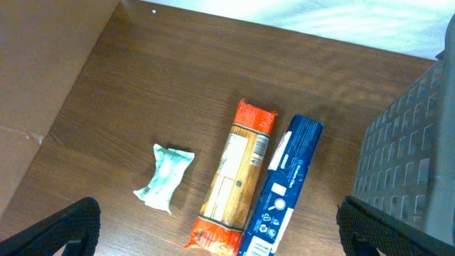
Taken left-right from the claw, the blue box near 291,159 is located 10.8 cm to the right.
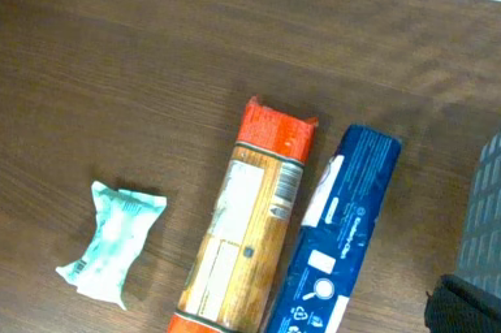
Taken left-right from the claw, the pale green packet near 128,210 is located 10.4 cm to the left.
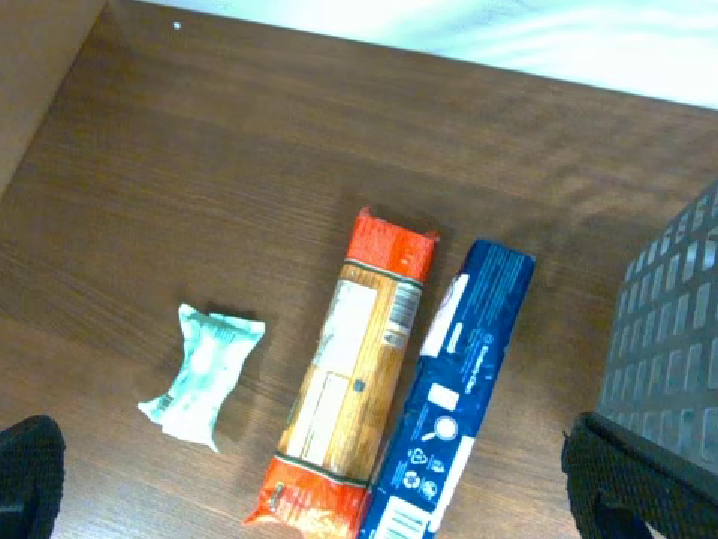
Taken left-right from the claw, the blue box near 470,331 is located 11.0 cm to the right.
